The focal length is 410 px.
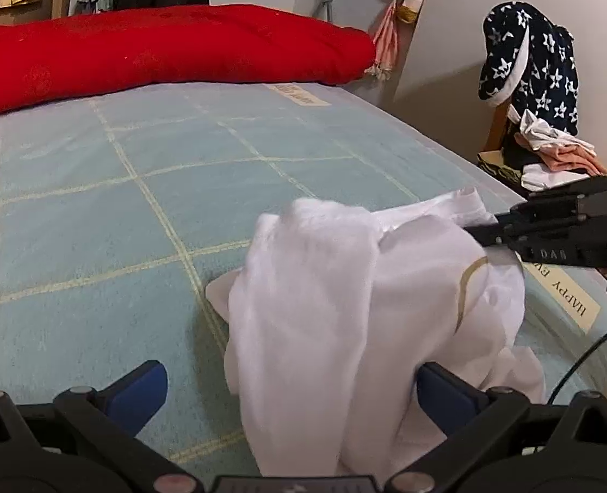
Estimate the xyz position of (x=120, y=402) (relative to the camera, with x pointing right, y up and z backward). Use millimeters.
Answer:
(-54, -45, -104)

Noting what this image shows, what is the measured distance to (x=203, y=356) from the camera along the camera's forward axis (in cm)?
23.9

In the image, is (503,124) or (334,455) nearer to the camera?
(334,455)

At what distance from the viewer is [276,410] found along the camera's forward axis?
0.151 metres

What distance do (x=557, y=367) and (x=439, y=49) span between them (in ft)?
5.676

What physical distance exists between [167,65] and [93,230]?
454mm

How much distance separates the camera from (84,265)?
27.7cm

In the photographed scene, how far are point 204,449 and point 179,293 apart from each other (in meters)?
0.121

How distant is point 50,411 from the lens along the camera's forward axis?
79mm

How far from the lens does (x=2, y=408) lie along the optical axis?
7.1 cm

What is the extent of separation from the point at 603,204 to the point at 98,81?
0.692m

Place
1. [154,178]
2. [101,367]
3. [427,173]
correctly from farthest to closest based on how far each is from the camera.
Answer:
1. [427,173]
2. [154,178]
3. [101,367]

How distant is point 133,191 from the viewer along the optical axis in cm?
37.4

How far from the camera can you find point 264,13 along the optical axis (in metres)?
0.841

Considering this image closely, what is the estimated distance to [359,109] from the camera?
798mm

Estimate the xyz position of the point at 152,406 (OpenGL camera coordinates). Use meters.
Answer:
(-0.052, -0.054, -0.124)

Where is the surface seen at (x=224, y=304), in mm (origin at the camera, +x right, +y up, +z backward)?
(-54, -40, -272)

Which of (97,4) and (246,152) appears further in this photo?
(97,4)

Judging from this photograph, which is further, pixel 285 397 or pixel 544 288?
pixel 544 288

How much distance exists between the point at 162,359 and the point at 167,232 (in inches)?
5.28

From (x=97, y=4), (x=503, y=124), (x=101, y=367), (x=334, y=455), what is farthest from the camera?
(x=97, y=4)

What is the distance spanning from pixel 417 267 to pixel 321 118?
570mm

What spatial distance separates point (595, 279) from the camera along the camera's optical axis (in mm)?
466
